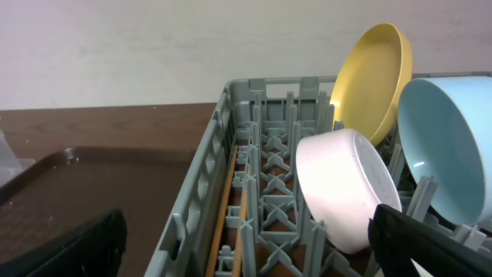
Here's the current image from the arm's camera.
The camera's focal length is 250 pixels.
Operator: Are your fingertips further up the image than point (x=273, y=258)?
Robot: Yes.
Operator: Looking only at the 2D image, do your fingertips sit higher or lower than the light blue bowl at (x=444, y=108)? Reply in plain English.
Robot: The fingertips are lower in the 2D image.
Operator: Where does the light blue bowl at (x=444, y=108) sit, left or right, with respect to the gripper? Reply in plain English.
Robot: Right, judging by the image.
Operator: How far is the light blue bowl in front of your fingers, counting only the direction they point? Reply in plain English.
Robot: Looks like 4 in.
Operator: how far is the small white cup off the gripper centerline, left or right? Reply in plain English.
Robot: I'd say 3 in to the right.
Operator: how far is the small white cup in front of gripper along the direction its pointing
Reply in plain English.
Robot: 4 in along the approach axis.
